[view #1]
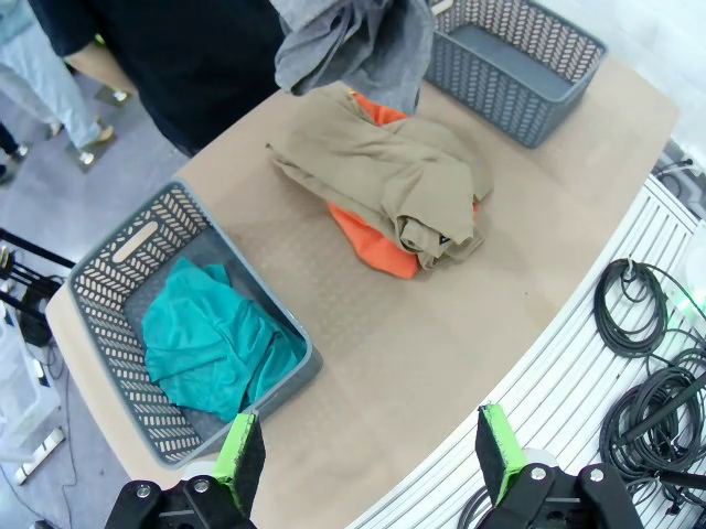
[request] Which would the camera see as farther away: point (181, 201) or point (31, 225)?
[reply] Comparing how far point (181, 201) and point (31, 225) are from the camera, the farther is point (31, 225).
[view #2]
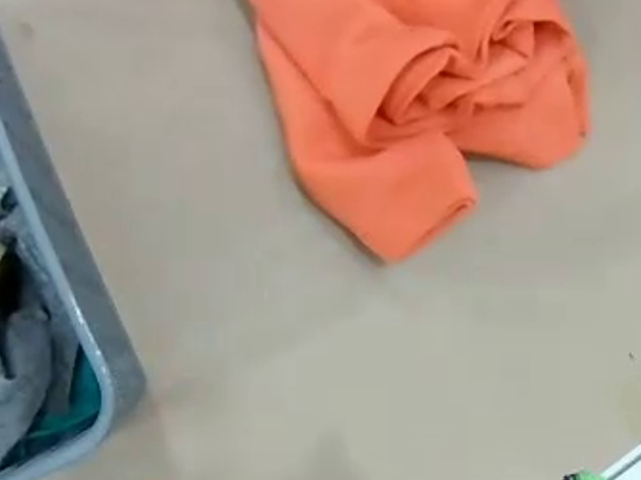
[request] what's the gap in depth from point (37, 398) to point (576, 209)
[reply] Measured from the camera, point (576, 209) sits behind point (37, 398) by 11.6 cm.
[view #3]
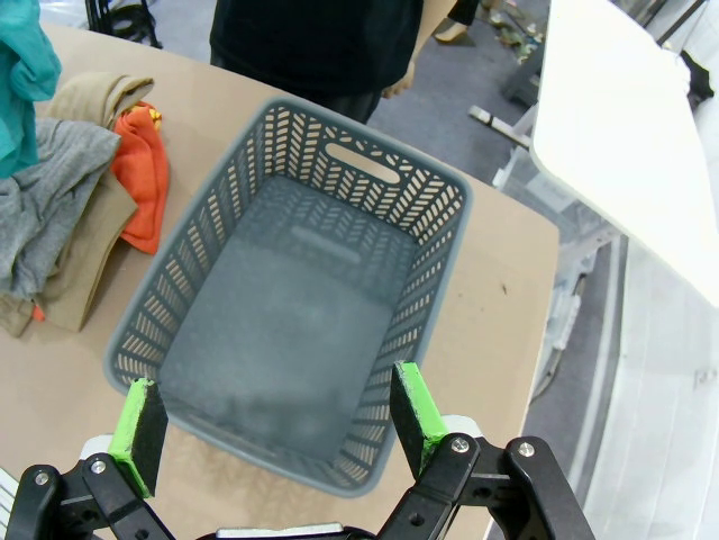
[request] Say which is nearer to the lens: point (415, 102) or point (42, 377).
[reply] Between point (42, 377) and point (415, 102), the nearer to the camera turns out to be point (42, 377).
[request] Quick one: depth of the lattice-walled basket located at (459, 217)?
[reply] Seen from the camera, the lattice-walled basket located at (459, 217) lies at a depth of 36.9 cm.
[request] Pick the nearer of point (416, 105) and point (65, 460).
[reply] Comparing how far point (416, 105) and point (65, 460) are from the camera, the nearer is point (65, 460).
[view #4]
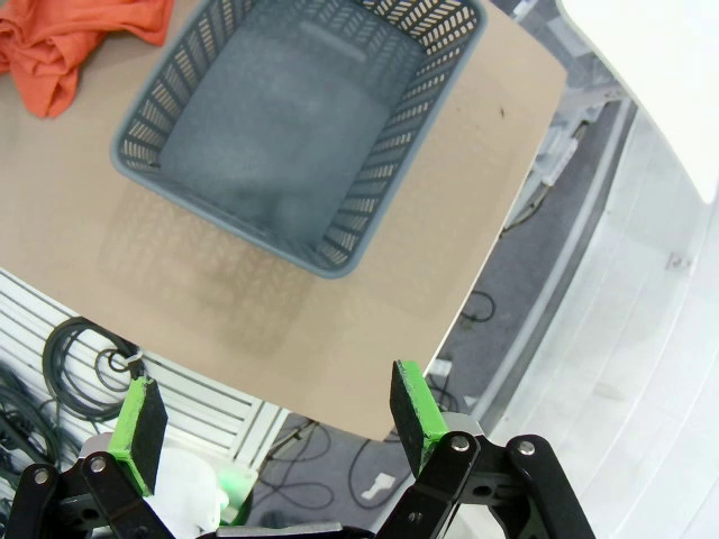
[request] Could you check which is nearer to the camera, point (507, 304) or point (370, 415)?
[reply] Comparing point (507, 304) and point (370, 415), the smaller distance from the camera belongs to point (370, 415).
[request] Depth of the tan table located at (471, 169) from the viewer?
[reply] The estimated depth of the tan table located at (471, 169) from the camera is 42.8 cm.
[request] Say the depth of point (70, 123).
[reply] From the viewpoint of this photo, point (70, 123) is 36.2 cm away.
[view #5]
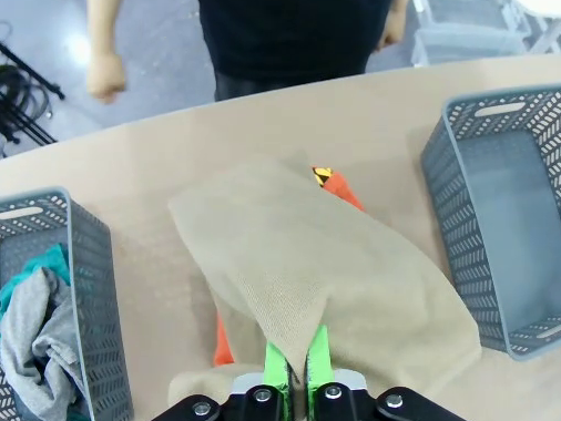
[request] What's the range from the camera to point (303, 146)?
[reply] The picture puts point (303, 146) at a depth of 53.8 cm.
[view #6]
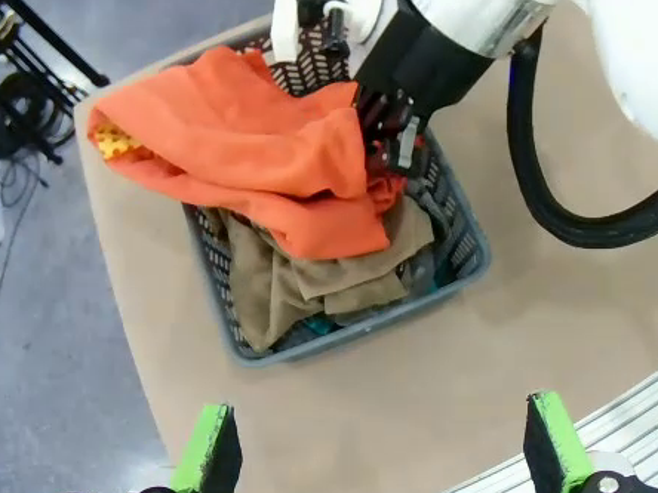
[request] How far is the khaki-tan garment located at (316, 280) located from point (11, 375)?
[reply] The actual distance between the khaki-tan garment located at (316, 280) and point (11, 375) is close to 150.7 cm.
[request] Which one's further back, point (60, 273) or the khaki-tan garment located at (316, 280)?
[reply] For point (60, 273) versus the khaki-tan garment located at (316, 280), the deeper object is point (60, 273).
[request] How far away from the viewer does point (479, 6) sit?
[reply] Point (479, 6) lies at roughly 25.9 cm from the camera.
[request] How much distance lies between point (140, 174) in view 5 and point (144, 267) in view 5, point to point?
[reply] The segment joining point (140, 174) in view 5 and point (144, 267) in view 5 has a length of 13.0 cm.
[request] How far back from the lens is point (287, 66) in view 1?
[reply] The range from the camera to point (287, 66) in view 1 is 31.1 cm.
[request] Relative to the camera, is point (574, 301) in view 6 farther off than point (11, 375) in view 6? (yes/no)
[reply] No
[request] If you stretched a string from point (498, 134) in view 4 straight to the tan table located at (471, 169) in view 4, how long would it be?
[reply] Point (498, 134) in view 4 and the tan table located at (471, 169) in view 4 sit about 5.3 cm from each other.
